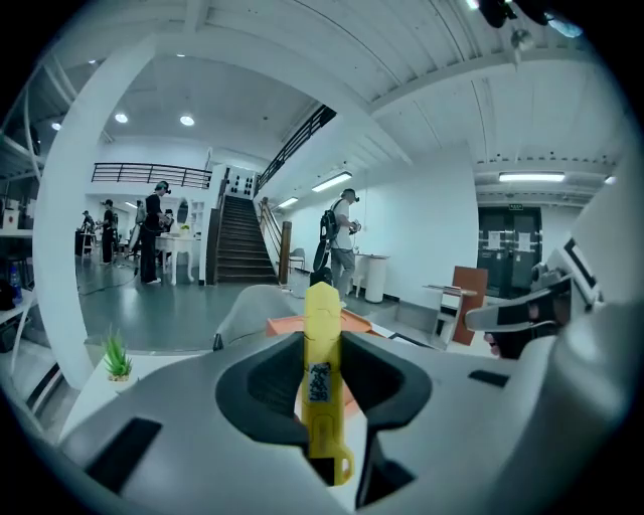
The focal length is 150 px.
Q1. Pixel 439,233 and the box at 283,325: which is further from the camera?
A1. Pixel 439,233 is deeper.

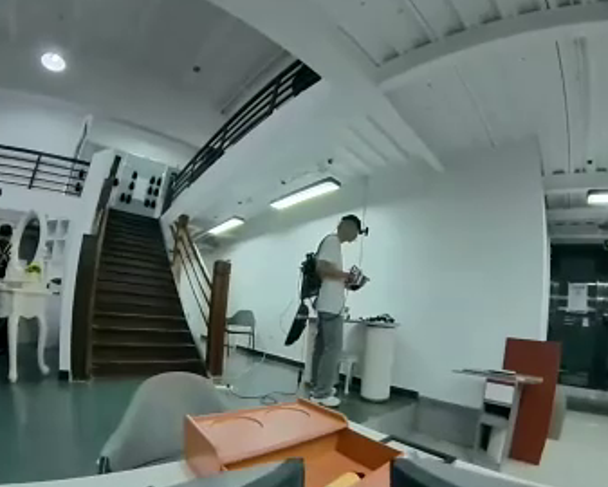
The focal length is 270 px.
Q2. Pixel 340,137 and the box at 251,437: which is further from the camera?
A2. Pixel 340,137 is deeper.

